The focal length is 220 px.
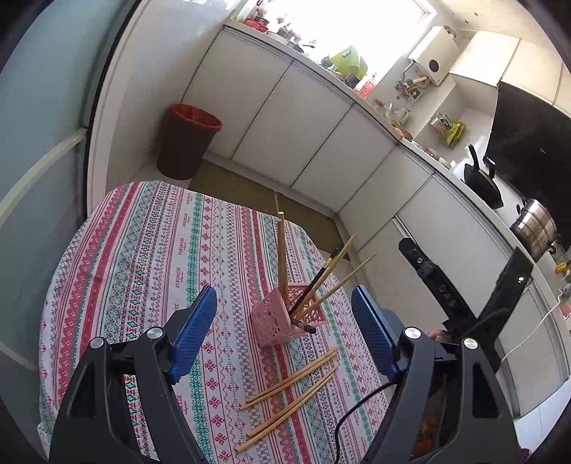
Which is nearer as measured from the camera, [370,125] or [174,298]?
[174,298]

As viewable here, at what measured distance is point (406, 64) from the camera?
3.853 ft

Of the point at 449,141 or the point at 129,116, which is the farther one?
the point at 449,141

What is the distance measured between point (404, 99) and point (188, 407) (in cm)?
213.4

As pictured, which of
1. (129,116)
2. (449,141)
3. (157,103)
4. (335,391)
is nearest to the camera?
(335,391)

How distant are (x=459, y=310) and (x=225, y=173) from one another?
4.011 feet

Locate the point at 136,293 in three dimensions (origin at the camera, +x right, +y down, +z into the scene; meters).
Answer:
(-0.225, 0.089, 0.268)

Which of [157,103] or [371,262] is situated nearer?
[157,103]

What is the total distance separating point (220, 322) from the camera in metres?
0.323

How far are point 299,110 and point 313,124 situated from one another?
0.361ft

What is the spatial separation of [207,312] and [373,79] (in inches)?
76.22

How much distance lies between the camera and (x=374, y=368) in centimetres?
41.9

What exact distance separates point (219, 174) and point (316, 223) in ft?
2.164

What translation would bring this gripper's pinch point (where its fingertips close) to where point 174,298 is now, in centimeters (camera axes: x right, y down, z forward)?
(-17.4, 6.7, 17.4)

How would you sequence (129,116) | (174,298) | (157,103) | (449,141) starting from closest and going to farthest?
(174,298) < (129,116) < (157,103) < (449,141)

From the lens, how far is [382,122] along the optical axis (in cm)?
106.3

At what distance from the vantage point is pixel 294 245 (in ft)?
1.944

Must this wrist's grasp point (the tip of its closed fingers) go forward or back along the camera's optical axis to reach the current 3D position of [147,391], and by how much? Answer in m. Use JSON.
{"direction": "back", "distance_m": 0.085}

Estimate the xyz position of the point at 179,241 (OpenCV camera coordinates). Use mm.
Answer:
(-202, 15, 387)

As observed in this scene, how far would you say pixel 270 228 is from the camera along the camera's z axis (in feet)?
1.859

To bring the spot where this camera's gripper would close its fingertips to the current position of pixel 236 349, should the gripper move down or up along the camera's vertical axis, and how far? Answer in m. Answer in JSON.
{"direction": "down", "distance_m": 0.145}

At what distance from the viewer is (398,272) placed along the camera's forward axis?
3.066ft

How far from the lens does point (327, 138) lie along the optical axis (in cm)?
112.5

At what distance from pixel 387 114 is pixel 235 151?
113.7 cm

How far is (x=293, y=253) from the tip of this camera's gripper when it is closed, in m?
0.432

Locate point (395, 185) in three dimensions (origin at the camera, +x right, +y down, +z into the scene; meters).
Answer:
(0.615, -0.269, 1.108)

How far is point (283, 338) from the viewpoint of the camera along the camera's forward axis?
324 millimetres
